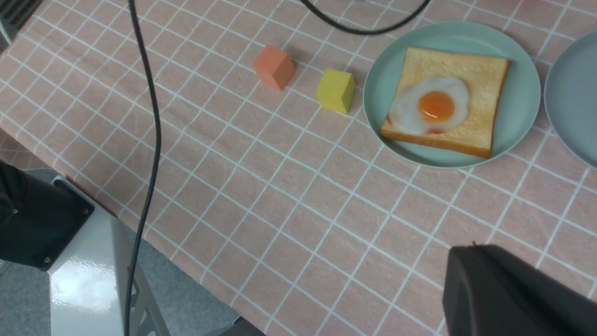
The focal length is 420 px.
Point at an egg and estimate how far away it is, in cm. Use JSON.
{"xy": [427, 110], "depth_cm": 45.8}
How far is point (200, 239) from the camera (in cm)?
50.3
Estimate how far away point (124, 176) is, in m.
0.565
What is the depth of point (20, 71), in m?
0.692
